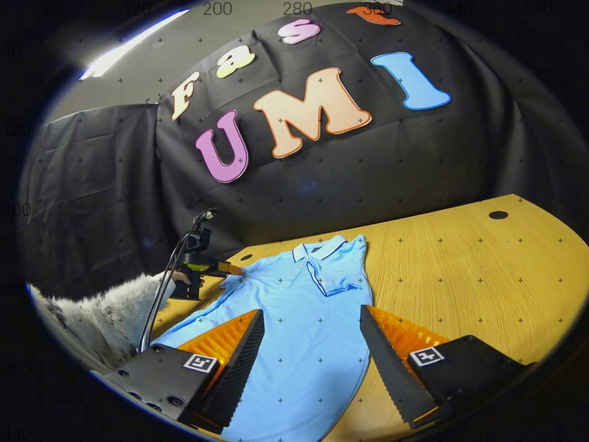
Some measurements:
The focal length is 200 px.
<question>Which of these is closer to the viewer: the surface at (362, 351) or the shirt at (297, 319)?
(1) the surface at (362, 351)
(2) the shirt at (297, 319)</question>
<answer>(1)</answer>
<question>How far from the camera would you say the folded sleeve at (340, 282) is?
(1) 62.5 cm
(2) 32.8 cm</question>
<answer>(2)</answer>
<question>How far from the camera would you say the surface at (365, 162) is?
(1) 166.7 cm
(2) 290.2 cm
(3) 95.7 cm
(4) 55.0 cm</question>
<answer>(4)</answer>
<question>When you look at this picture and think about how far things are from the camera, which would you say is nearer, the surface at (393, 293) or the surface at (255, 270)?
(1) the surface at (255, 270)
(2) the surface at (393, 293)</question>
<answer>(2)</answer>
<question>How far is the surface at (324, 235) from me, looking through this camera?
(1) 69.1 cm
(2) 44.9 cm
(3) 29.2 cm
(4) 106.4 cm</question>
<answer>(1)</answer>
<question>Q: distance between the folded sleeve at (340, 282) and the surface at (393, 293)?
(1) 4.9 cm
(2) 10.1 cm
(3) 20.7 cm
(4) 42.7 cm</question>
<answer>(2)</answer>
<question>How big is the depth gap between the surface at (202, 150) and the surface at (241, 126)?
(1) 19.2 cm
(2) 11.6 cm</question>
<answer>(2)</answer>
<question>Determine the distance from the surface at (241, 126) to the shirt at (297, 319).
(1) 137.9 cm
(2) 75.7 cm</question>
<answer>(2)</answer>
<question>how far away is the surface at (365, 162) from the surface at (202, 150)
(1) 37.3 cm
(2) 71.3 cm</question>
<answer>(2)</answer>
